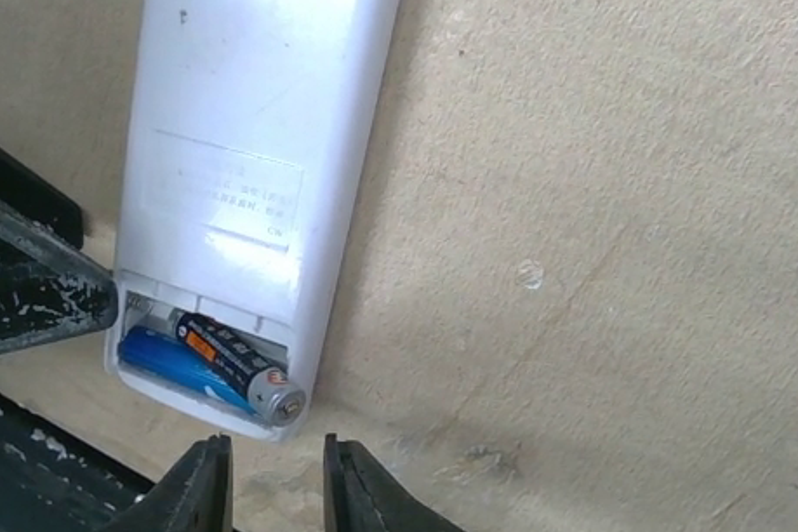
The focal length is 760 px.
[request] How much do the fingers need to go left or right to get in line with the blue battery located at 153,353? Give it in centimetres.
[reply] left: 3
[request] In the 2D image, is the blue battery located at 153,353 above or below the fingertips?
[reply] above
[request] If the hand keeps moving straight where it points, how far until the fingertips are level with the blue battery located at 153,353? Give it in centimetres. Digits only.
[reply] 4
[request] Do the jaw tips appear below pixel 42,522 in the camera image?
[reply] no
